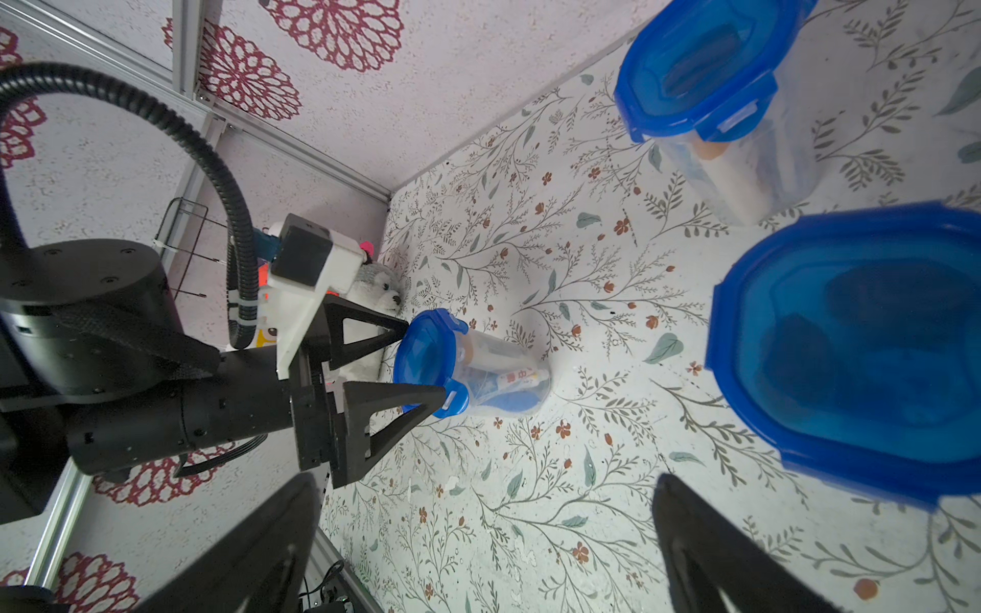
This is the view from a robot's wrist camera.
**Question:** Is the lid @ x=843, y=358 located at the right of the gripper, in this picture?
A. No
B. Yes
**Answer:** B

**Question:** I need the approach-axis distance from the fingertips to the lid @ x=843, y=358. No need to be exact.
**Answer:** 4 cm

